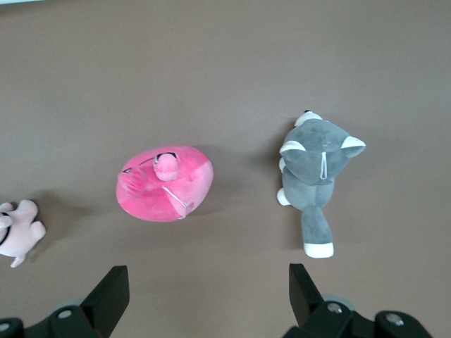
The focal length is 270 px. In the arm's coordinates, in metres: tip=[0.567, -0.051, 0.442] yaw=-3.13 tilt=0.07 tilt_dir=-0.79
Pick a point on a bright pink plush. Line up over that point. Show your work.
Bright pink plush: pixel (166, 184)
Going straight down, the gripper lands at: (230, 183)
Error right in the picture ≈ -0.103 m
Error up in the picture ≈ 0.016 m
Picture right, in the arm's axes = (cos(yaw), sin(yaw)) = (cos(-3.13), sin(-3.13)) = (-1.000, -0.012)
Picture up, in the arm's axes = (-sin(yaw), cos(yaw)) = (0.012, -1.000)
Move = error right * picture right + error up * picture up = -0.103 * (-1.000, -0.012) + 0.016 * (0.012, -1.000) = (0.103, -0.015) m
Goal = tip + move = (0.567, -0.051) + (0.103, -0.015) = (0.670, -0.066) m
Distance to move = sqrt(0.103^2 + (-0.015)^2) = 0.104 m
Lined up already (within 0.02 m)? 0.104 >= 0.02, so no
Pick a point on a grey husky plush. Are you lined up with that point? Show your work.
Grey husky plush: pixel (317, 176)
Going straight down, the gripper lands at: (230, 183)
Error right in the picture ≈ 0.154 m
Error up in the picture ≈ 0.027 m
Picture right, in the arm's axes = (cos(yaw), sin(yaw)) = (cos(-3.13), sin(-3.13)) = (-1.000, -0.012)
Picture up, in the arm's axes = (-sin(yaw), cos(yaw)) = (0.012, -1.000)
Move = error right * picture right + error up * picture up = 0.154 * (-1.000, -0.012) + 0.027 * (0.012, -1.000) = (-0.154, -0.029) m
Goal = tip + move = (0.567, -0.051) + (-0.154, -0.029) = (0.413, -0.080) m
Distance to move = sqrt((-0.154)^2 + (-0.029)^2) = 0.157 m
Lined up (within 0.02 m)? 0.157 >= 0.02, so no
